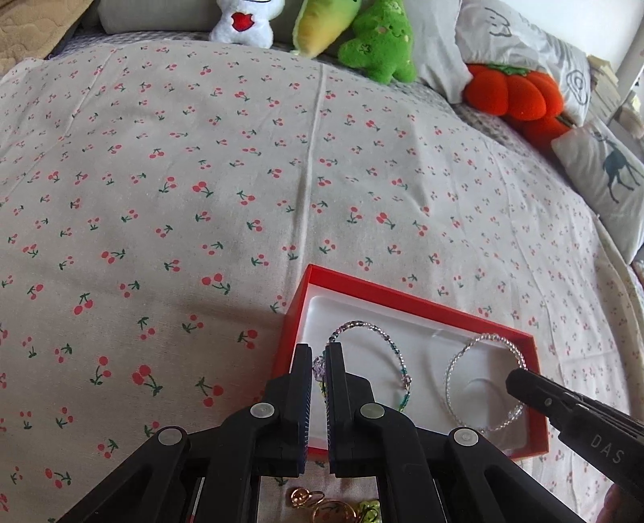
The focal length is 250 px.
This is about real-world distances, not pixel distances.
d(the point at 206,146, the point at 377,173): 18.0 centimeters
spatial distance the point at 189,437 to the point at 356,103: 38.1 centimeters
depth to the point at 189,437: 7.0 centimeters
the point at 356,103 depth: 33.2 centimeters
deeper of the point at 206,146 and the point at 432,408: The point at 206,146
